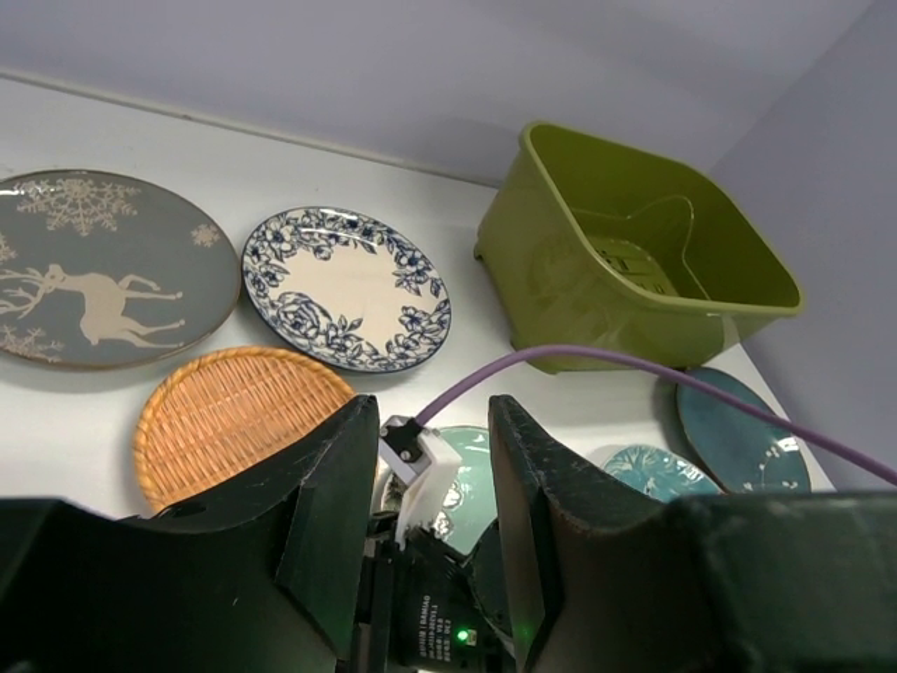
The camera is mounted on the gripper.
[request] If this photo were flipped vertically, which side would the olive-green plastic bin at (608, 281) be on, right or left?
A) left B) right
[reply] B
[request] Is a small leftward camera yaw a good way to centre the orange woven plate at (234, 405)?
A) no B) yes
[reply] B
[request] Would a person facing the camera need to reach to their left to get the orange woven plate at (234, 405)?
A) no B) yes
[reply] A
